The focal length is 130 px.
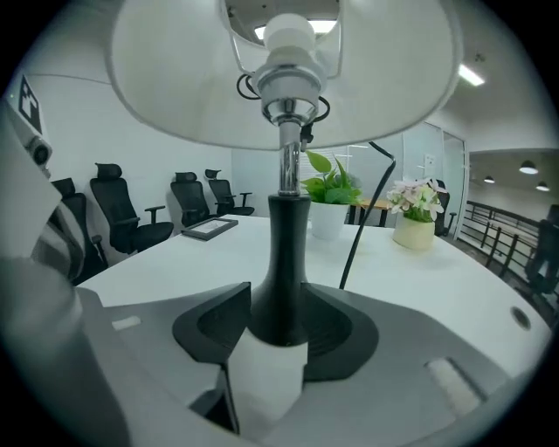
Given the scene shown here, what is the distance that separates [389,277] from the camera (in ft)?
0.598

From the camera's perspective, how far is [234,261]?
238 mm

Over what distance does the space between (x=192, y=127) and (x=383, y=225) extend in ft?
6.116

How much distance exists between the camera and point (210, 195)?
2173 mm

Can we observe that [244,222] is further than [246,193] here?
No

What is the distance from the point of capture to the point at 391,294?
0.146 metres

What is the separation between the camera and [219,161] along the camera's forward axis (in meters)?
2.314

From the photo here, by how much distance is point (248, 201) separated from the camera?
100.19 inches

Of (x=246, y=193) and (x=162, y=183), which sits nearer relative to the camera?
(x=162, y=183)

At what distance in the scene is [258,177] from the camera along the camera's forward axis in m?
2.365

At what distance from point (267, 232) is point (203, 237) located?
17.8 centimetres

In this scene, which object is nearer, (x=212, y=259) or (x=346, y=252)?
(x=212, y=259)

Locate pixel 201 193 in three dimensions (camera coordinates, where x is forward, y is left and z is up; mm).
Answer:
(1809, 1161, 427)

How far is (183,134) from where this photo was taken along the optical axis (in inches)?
4.12

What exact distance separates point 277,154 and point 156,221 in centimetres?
209.1

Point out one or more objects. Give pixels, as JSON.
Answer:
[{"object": "black stem", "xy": [284, 261]}, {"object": "shade", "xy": [192, 70]}]

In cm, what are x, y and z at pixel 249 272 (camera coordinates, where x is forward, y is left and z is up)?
(21.0, 4.8, -8.6)

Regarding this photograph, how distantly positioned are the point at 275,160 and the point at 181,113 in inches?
91.02
